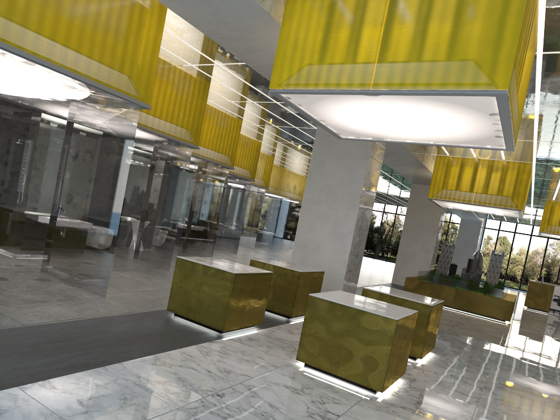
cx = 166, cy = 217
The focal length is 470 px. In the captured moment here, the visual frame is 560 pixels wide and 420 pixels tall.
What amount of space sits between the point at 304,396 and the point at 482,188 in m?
15.8

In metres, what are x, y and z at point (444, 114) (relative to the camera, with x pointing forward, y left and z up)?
(6.78, -4.05, 1.49)

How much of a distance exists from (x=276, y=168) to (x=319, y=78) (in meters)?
26.4

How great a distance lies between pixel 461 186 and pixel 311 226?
8.66 m

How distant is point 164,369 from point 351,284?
9.12 m

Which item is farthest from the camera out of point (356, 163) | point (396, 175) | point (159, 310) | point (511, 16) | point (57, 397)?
point (396, 175)

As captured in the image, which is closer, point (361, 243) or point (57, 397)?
point (57, 397)

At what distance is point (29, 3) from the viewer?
6.85 m

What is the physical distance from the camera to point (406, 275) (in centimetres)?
2428

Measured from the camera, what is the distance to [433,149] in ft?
58.1

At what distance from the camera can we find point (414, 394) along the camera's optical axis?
701cm

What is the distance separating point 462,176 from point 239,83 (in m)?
10.6

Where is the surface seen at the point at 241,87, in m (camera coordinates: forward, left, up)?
(14.05, -2.27, 3.91)

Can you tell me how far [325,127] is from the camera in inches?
356

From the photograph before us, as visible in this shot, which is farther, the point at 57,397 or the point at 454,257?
the point at 454,257

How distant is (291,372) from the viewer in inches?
273

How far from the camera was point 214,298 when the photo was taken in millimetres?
8277

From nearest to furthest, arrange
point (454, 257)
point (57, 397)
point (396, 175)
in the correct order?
point (57, 397)
point (396, 175)
point (454, 257)

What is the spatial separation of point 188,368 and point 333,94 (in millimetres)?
4394

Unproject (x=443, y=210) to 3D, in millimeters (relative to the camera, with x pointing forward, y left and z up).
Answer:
(23735, -14070, 348)

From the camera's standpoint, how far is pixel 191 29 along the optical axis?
1016cm

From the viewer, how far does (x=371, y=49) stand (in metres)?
6.38
